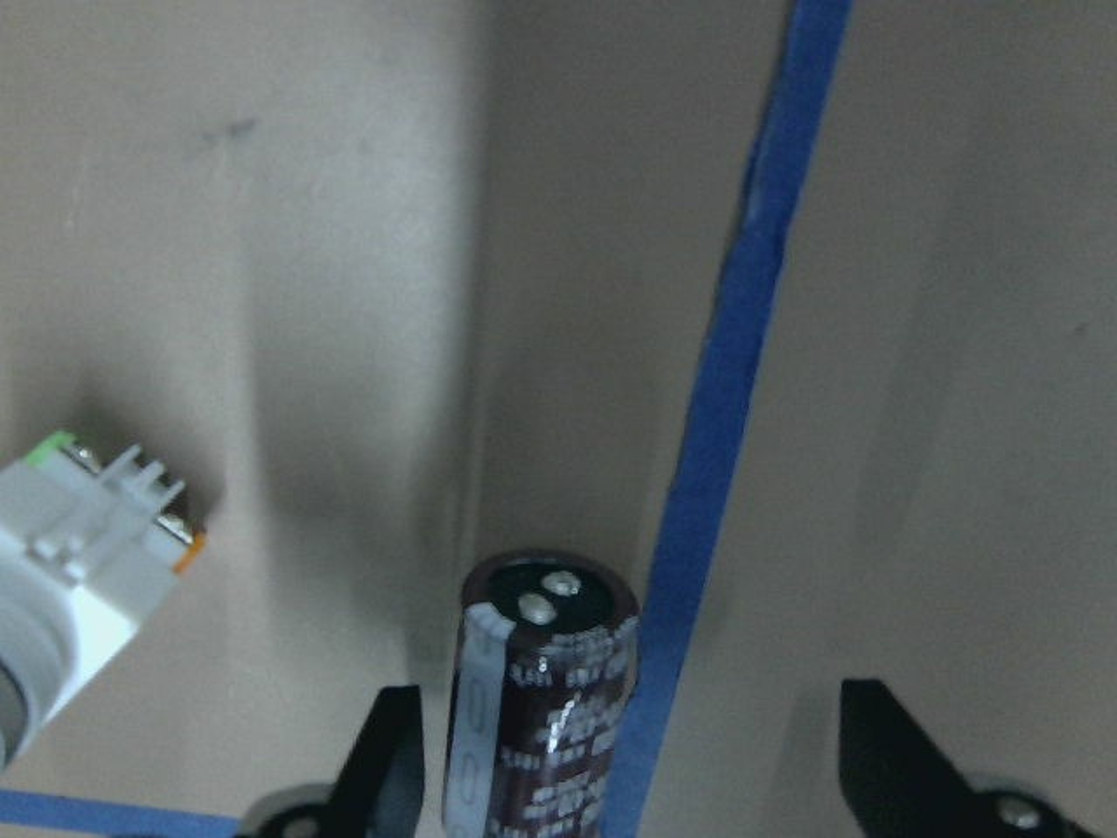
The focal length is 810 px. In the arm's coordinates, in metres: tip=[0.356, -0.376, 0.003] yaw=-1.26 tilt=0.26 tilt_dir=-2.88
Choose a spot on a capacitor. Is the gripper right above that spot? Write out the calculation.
Capacitor: pixel (540, 699)
Where the gripper would land: (623, 692)
Gap right in the picture ≈ -0.016 m
Gap up in the picture ≈ 0.023 m
Picture right, in the arm's axes = (cos(yaw), sin(yaw)) = (cos(-1.26), sin(-1.26)) = (0.306, -0.952)
Picture up, in the arm's axes = (-sin(yaw), cos(yaw)) = (0.952, 0.306)
Move = gap right * picture right + gap up * picture up = -0.016 * (0.306, -0.952) + 0.023 * (0.952, 0.306) = (0.017, 0.022) m
Target = tip + move = (0.356, -0.376) + (0.017, 0.022) = (0.373, -0.354) m
Length of the move = sqrt(0.017^2 + 0.022^2) = 0.028 m
Lined up (within 0.02 m)? 0.028 >= 0.02, so no
